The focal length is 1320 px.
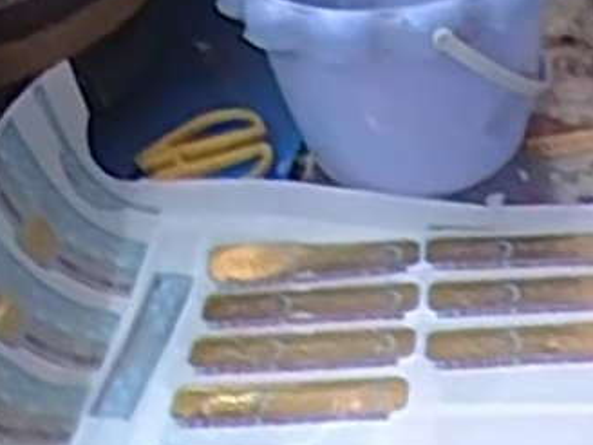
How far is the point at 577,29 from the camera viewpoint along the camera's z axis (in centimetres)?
70.4

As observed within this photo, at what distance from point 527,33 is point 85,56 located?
0.741ft

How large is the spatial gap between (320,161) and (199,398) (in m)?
0.145

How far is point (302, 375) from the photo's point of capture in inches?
20.87

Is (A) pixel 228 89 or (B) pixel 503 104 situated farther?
(A) pixel 228 89

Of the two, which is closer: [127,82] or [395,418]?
[395,418]

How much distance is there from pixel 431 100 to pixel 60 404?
7.77 inches

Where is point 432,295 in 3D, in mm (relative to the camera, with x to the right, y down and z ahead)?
(58, 31, 553)

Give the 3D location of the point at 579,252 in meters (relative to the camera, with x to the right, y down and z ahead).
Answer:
(0.122, 0.013, 0.562)

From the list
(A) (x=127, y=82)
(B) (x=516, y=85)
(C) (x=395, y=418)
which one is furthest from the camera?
(A) (x=127, y=82)

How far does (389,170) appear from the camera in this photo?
0.606 metres

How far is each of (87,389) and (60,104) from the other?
12.6cm

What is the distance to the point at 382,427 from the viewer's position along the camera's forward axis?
0.501m

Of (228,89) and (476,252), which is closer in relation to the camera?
(476,252)

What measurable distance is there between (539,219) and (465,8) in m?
0.115

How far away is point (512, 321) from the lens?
21.08 inches

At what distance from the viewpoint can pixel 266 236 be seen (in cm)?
59.6

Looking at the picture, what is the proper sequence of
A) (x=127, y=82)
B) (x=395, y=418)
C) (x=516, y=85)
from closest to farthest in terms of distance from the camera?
(x=395, y=418) → (x=516, y=85) → (x=127, y=82)

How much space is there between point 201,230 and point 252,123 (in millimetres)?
80

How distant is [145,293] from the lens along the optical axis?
0.584 metres

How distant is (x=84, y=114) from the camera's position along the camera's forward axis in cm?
59.5

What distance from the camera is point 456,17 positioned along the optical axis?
0.517 m

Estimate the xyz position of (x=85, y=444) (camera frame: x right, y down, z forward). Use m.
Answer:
(-0.081, 0.086, 0.521)
